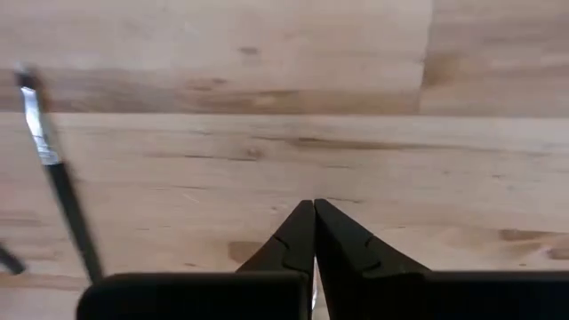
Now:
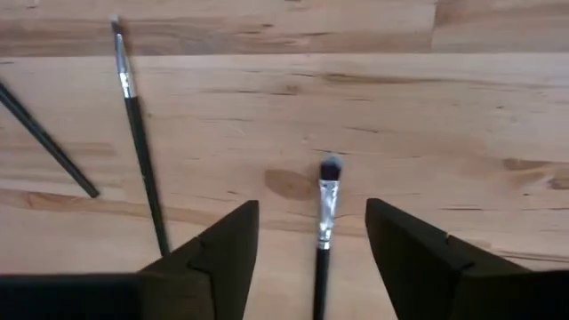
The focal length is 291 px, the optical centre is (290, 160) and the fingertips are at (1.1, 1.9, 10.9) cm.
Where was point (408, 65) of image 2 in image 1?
[393, 129]
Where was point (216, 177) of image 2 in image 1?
[170, 249]
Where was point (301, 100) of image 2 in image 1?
[266, 165]
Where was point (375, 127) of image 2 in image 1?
[356, 196]
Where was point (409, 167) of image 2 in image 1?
[395, 237]
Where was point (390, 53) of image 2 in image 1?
[372, 116]
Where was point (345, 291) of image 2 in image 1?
out of view
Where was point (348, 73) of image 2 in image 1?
[323, 137]
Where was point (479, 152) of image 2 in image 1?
[472, 222]
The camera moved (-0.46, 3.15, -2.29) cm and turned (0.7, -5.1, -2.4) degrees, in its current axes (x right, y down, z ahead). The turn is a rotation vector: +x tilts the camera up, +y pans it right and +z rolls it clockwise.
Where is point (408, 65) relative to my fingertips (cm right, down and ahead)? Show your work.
In image 1: (393, 129)
Lens distortion: small
Corrected for the turn = (393, 129) rotated by (-0.7, 5.1, 2.4) degrees = (424, 137)
Shift in y = 137 − 65 = 72 px
Pixels from centre = 137 − 160 = -23 px
Depth = (focal length × move down − pixels from centre × move ahead) ÷ shift = (291 × 3.15 − (-23) × (-2.29)) ÷ 72 = (916.65 − 52.67) ÷ 72 = 863.98 ÷ 72 = 12.0 cm
Right of the camera = (x − centre x) × depth ÷ focal length = (408 − 290) × 12.0 ÷ 291 = 4.9 cm
Down from the camera = (y − centre y) × depth ÷ focal length = (65 − 160) × 12.0 ÷ 291 = -3.9 cm
Offset = (right, down, depth) − fingertips = (4.9, -3.9, 12.0) − (1.1, 1.9, 10.9) = (3.8, -5.8, 1.1) cm
Between the fingers? no
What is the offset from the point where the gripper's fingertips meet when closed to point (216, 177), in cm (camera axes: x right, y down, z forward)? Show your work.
In image 1: (170, 249)
Lens distortion: small
Corrected for the turn = (170, 249) rotated by (-0.7, 5.1, 2.4) degrees = (195, 246)
Shift in y = 246 − 177 = 69 px
Pixels from centre = 246 − 160 = 86 px
Depth = (focal length × move down − pixels from centre × move ahead) ÷ shift = (291 × 3.15 − 86 × (-2.29)) ÷ 69 = (916.65 − (-196.94)) ÷ 69 = 1113.59 ÷ 69 = 16.1 cm
Right of the camera = (x − centre x) × depth ÷ focal length = (216 − 290) × 16.1 ÷ 291 = -4.1 cm
Down from the camera = (y − centre y) × depth ÷ focal length = (177 − 160) × 16.1 ÷ 291 = 0.9 cm
Offset = (right, down, depth) − fingertips = (-4.1, 0.9, 16.1) − (1.1, 1.9, 10.9) = (-5.2, -1.0, 5.2) cm
Between the fingers? no
